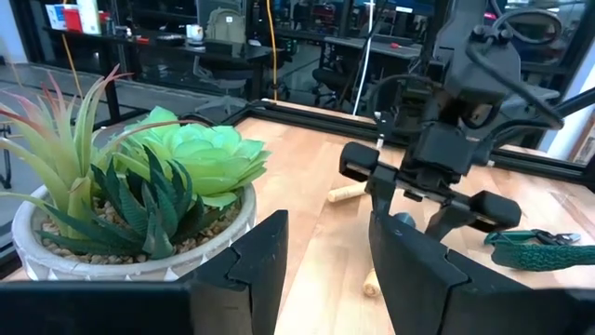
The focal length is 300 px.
> Suppose someone nudged the wooden tool handle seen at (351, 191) farther from the gripper. In the camera's view, would it shift left or right? Format: JSON
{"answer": "right"}
> With +z pointing forward from the camera, does the potted plant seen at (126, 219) have the greater z coordinate compared with the wooden tool handle? Format: JSON
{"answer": "no"}
> If you push the wooden tool handle sideways from its left side, as seen from the camera, does it move away from the gripper or toward the gripper? Format: JSON
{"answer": "away from the gripper"}
> Which side, right or left, should the arm veer to avoid clipping the potted plant? Format: JSON
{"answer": "right"}
> Which statement about distance from the camera is true: the wooden tool handle is nearer or the potted plant is nearer? Format: JSON
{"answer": "the potted plant is nearer"}
